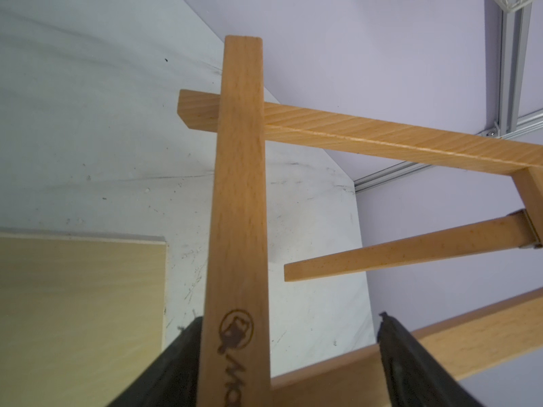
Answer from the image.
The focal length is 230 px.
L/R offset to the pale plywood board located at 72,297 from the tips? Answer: left by 153 millimetres
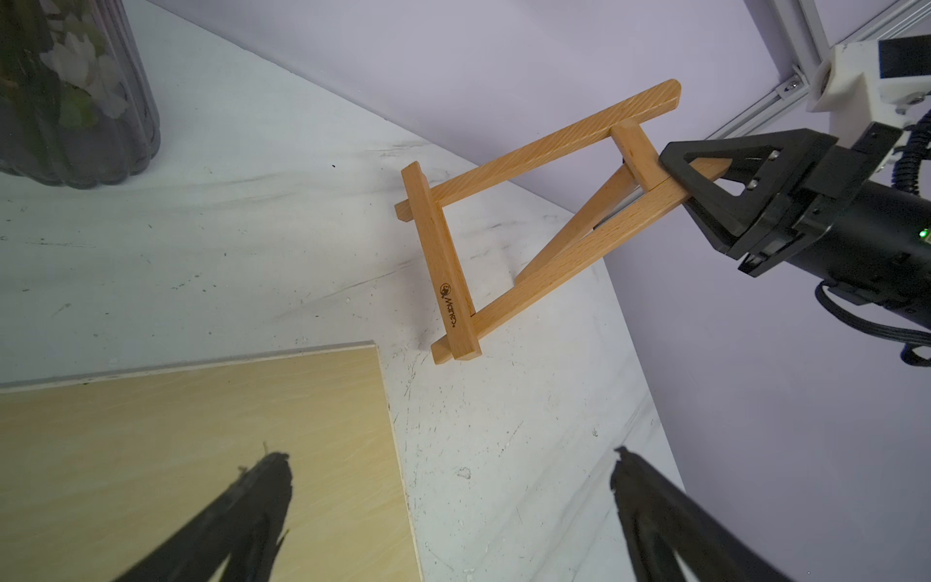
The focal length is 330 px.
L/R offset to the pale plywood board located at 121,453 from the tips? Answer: left by 198 millimetres
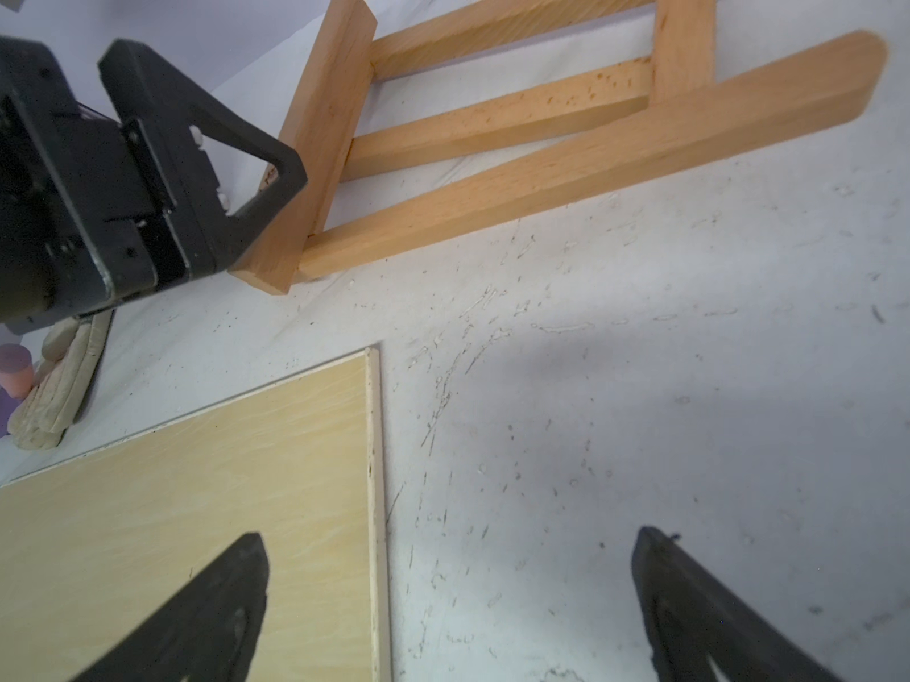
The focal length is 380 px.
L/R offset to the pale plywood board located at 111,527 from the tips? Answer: left by 230 millimetres
